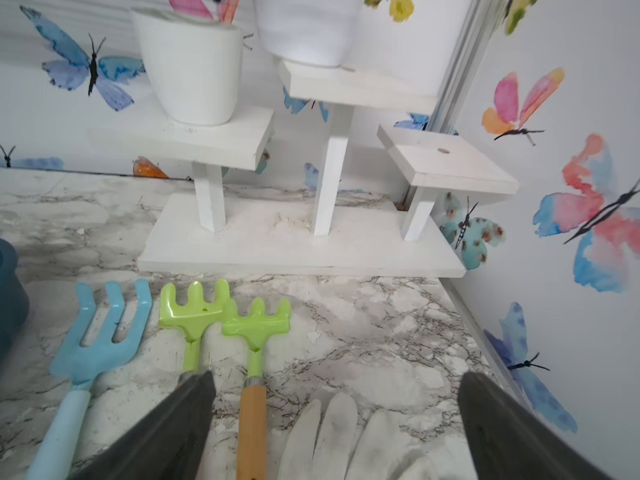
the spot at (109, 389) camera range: 0.244 metres.
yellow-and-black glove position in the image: No yellow-and-black glove in view.
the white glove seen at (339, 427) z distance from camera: 0.244 metres.
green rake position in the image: (256, 323)
